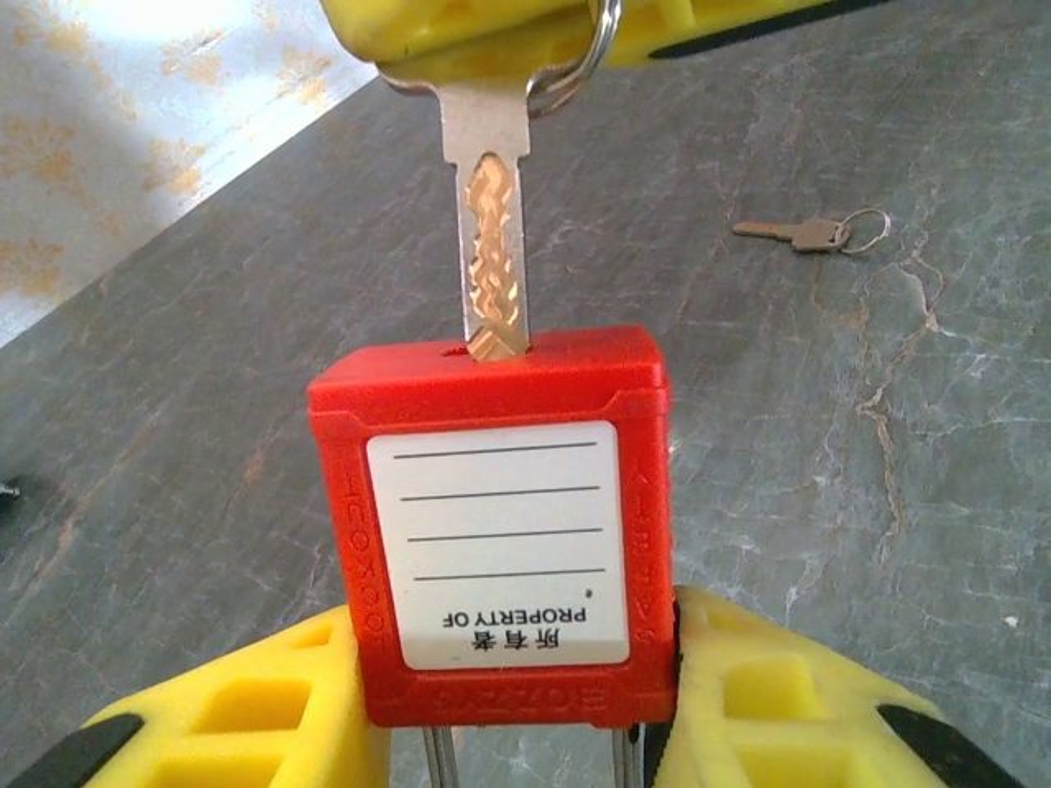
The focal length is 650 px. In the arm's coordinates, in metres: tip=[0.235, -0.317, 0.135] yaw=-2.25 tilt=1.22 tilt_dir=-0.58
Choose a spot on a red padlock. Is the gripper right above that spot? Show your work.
Red padlock: pixel (493, 527)
Spot straight below the gripper: (525, 634)
Gap right in the image: about 0.005 m, ignoring height (the point only appears left of the landing spot because of the viewpoint)
Gap up in the image: about 0.000 m
Image right, in the arm's axes = (cos(yaw), sin(yaw)) = (cos(-2.25), sin(-2.25)) = (-0.628, -0.778)
Image up, in the arm's axes = (-sin(yaw), cos(yaw)) = (0.778, -0.628)
Move = gap right * image right + gap up * image up = 0.005 * (-0.628, -0.778) + 0.000 * (0.778, -0.628) = (-0.003, -0.004) m
Goal = tip + move = (0.235, -0.317) + (-0.003, -0.004) = (0.232, -0.321) m
Length of the move = sqrt((-0.003)^2 + (-0.004)^2) = 0.005 m
Lined up (within 0.02 m)? 0.005 < 0.02, so yes
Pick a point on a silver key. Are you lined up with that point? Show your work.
Silver key: pixel (493, 247)
Spot straight below the gripper: (525, 634)
Gap right in the image: about 0.011 m, ignoring height (the point only appears left of the landing spot because of the viewpoint)
Gap up in the image: about 0.024 m
Image right, in the arm's axes = (cos(yaw), sin(yaw)) = (cos(-2.25), sin(-2.25)) = (-0.628, -0.778)
Image up, in the arm's axes = (-sin(yaw), cos(yaw)) = (0.778, -0.628)
Move = gap right * image right + gap up * image up = 0.011 * (-0.628, -0.778) + 0.024 * (0.778, -0.628) = (0.012, -0.024) m
Goal = tip + move = (0.235, -0.317) + (0.012, -0.024) = (0.247, -0.341) m
Length of the move = sqrt(0.012^2 + (-0.024)^2) = 0.027 m
Lined up (within 0.02 m)? 0.027 >= 0.02, so no
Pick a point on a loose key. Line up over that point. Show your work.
Loose key: pixel (807, 235)
Spot straight below the gripper: (525, 634)
Gap right in the image: about 0.103 m
Gap up in the image: about 0.218 m
Image right, in the arm's axes = (cos(yaw), sin(yaw)) = (cos(-2.25), sin(-2.25)) = (-0.628, -0.778)
Image up, in the arm's axes = (-sin(yaw), cos(yaw)) = (0.778, -0.628)
Move = gap right * image right + gap up * image up = 0.103 * (-0.628, -0.778) + 0.218 * (0.778, -0.628) = (0.105, -0.217) m
Goal = tip + move = (0.235, -0.317) + (0.105, -0.217) = (0.340, -0.534) m
Length of the move = sqrt(0.105^2 + (-0.217)^2) = 0.241 m
Lined up before moving (within 0.02 m)? 0.241 >= 0.02, so no
